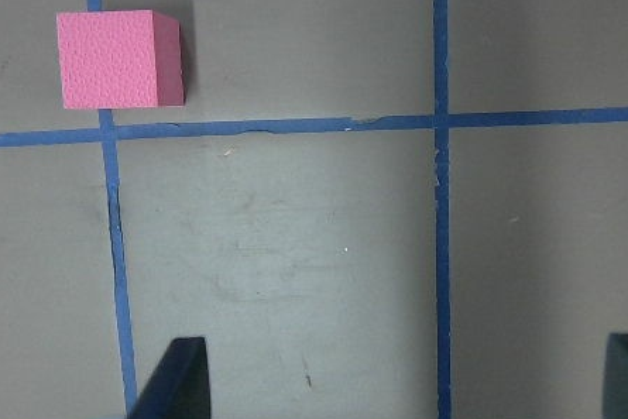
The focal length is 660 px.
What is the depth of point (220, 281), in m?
0.494
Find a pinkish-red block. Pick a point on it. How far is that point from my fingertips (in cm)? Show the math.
Where the fingertips would meet: at (406, 347), depth: about 15.9 cm
Pinkish-red block: at (119, 55), depth: about 40.9 cm
Forward = object depth - fingertip depth = 40.9 - 15.9 = 25.0 cm
Right of the fingertips: about -16.0 cm
Down from the fingertips: about -12.0 cm
Straight-line distance = sqrt(forward^2 + right^2 + down^2) = sqrt(25.0^2 + (-16.0)^2 + (-12.0)^2) = 32.0 cm
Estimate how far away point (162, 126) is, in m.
0.475
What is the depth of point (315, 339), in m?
0.499
